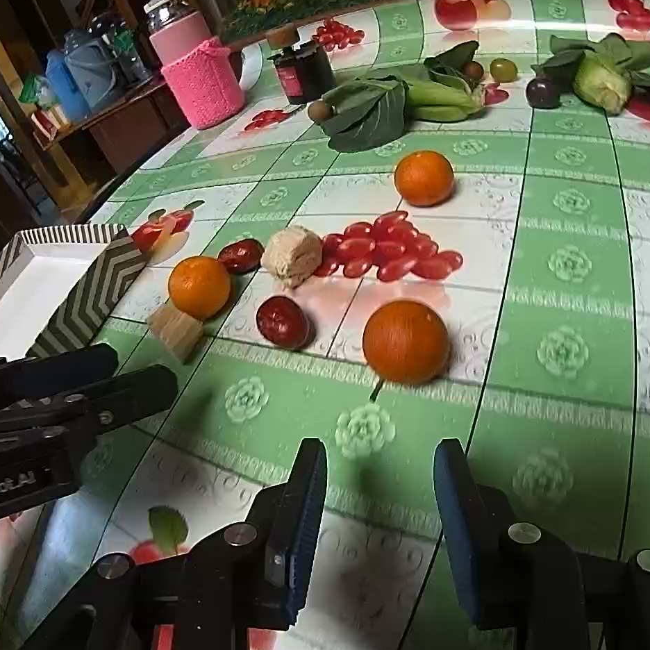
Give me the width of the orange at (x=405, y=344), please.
Close to 3.1 cm.
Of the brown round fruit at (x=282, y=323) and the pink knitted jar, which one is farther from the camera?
The pink knitted jar is deeper.
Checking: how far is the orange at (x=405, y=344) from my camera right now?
Its depth is about 14.7 cm.
